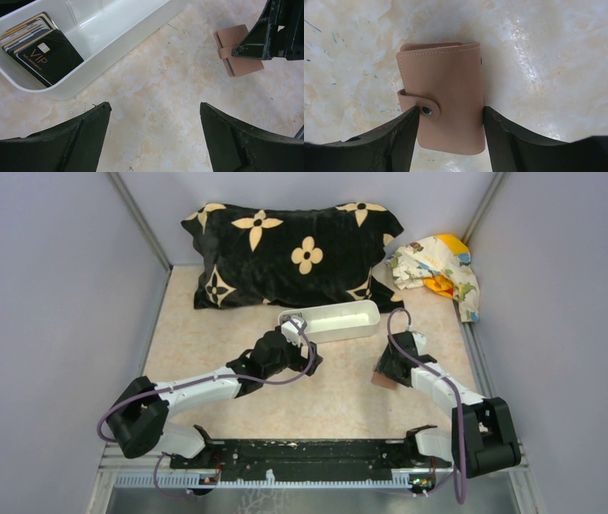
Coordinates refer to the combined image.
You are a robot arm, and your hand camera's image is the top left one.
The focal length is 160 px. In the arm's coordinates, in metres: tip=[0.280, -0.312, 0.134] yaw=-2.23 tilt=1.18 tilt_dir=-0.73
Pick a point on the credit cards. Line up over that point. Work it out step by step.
Credit cards: at (39, 53)
Going straight down, the gripper lands at: (142, 118)
Gap right in the image ≈ -0.140 m
Gap up in the image ≈ 0.070 m
Image right, in the arm's axes = (cos(yaw), sin(yaw)) = (cos(-2.23), sin(-2.23)) = (-0.612, -0.790)
Image up, in the arm's axes = (-sin(yaw), cos(yaw)) = (0.790, -0.612)
Move = gap right * image right + gap up * image up = -0.140 * (-0.612, -0.790) + 0.070 * (0.790, -0.612) = (0.141, 0.068) m
Target = tip + move = (0.280, -0.312) + (0.141, 0.068) = (0.421, -0.244) m
Distance to move = sqrt(0.141^2 + 0.068^2) = 0.157 m
Lined up already (within 0.02 m)? 0.157 >= 0.02, so no
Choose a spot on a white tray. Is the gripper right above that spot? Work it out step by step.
White tray: at (107, 21)
Going straight down, the gripper lands at: (142, 118)
Gap right in the image ≈ -0.072 m
Gap up in the image ≈ 0.174 m
Image right, in the arm's axes = (cos(yaw), sin(yaw)) = (cos(-2.23), sin(-2.23)) = (-0.612, -0.790)
Image up, in the arm's axes = (-sin(yaw), cos(yaw)) = (0.790, -0.612)
Move = gap right * image right + gap up * image up = -0.072 * (-0.612, -0.790) + 0.174 * (0.790, -0.612) = (0.182, -0.050) m
Target = tip + move = (0.280, -0.312) + (0.182, -0.050) = (0.462, -0.362) m
Distance to move = sqrt(0.182^2 + (-0.050)^2) = 0.189 m
Lined up (within 0.02 m)? 0.189 >= 0.02, so no
